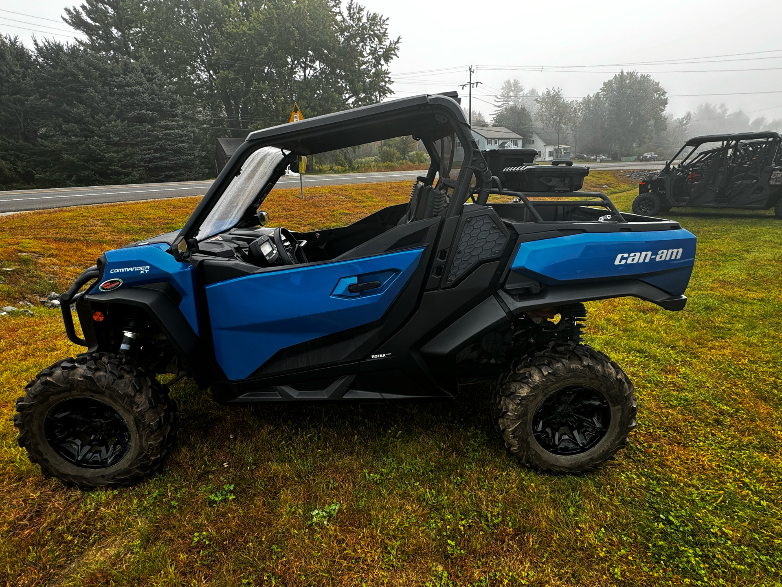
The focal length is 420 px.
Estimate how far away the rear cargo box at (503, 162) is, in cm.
286.5
